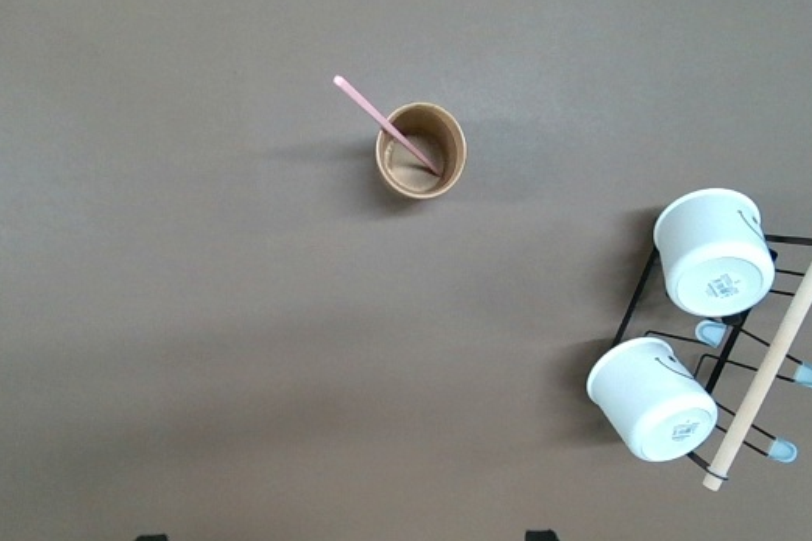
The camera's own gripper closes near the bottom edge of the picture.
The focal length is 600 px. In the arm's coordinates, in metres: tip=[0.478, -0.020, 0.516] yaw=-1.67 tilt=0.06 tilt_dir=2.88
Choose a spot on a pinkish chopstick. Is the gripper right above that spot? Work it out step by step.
Pinkish chopstick: at (386, 125)
Where the gripper would land: (379, 291)
Offset right in the picture ≈ 0.010 m
Offset up in the picture ≈ 0.163 m
Picture right, in the arm's axes = (cos(yaw), sin(yaw)) = (cos(-1.67), sin(-1.67)) = (-0.099, -0.995)
Picture up, in the arm's axes = (-sin(yaw), cos(yaw)) = (0.995, -0.099)
Move = offset right × picture right + offset up × picture up = 0.010 × (-0.099, -0.995) + 0.163 × (0.995, -0.099) = (0.161, -0.026) m
Target = tip + move = (0.478, -0.020) + (0.161, -0.026) = (0.639, -0.046) m
Length of the move = √(0.161² + (-0.026)²) = 0.163 m
Lined up (within 0.02 m)? 0.163 ≥ 0.02, so no
